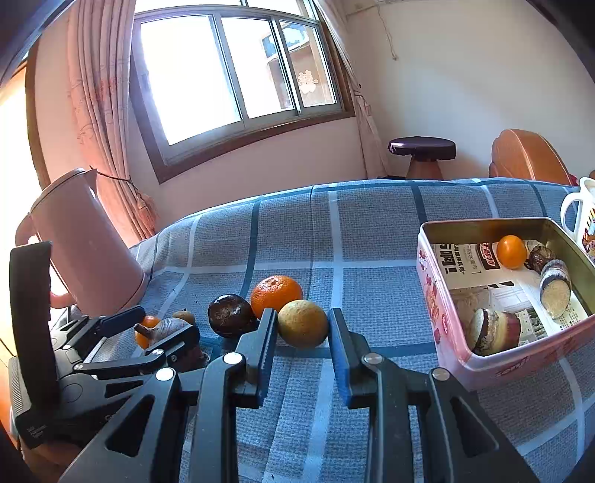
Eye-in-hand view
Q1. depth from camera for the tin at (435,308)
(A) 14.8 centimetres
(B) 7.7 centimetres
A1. A

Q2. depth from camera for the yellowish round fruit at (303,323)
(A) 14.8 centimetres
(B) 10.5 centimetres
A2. B

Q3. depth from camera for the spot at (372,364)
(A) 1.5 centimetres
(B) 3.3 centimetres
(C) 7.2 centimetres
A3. C

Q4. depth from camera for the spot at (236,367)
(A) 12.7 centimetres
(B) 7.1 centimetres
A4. B

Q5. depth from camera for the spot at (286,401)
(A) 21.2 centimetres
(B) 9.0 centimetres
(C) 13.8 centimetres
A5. C

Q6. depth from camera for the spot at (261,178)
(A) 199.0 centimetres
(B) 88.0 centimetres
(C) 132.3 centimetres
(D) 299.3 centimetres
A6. C

